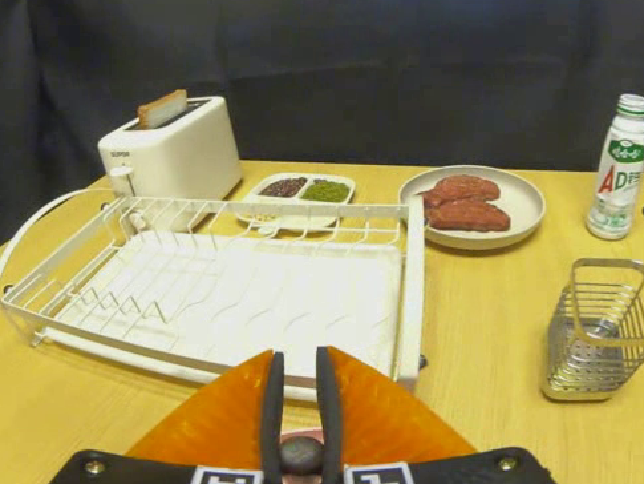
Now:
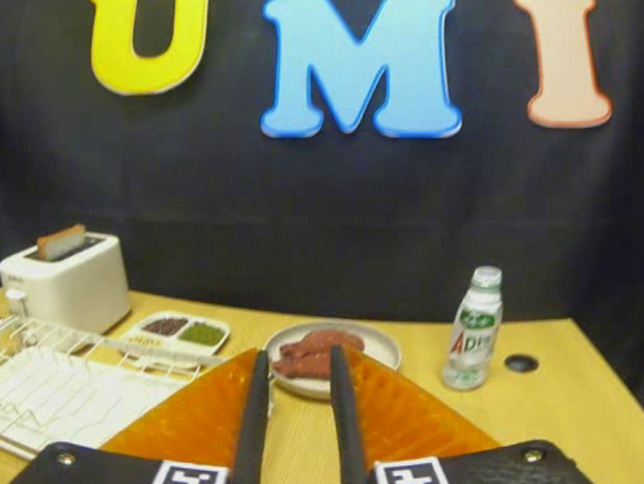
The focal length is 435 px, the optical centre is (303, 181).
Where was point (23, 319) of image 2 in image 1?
[130, 200]
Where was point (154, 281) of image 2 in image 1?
[263, 146]
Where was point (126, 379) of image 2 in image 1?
[256, 249]
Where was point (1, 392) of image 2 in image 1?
[117, 289]
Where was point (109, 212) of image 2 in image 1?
[208, 76]
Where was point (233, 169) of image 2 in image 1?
[336, 17]
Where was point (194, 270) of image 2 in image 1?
[308, 132]
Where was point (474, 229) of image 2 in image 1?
[598, 69]
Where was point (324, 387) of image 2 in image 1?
[474, 235]
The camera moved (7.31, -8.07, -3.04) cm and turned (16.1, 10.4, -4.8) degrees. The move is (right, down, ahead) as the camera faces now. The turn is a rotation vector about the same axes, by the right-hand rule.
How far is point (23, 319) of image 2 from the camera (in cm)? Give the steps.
In image 1: (130, 200)
Lens distortion: too large to triangulate
Depth ~ 49.4 cm
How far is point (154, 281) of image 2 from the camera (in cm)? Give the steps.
In image 1: (263, 146)
Lens distortion: too large to triangulate
Depth ~ 79.8 cm
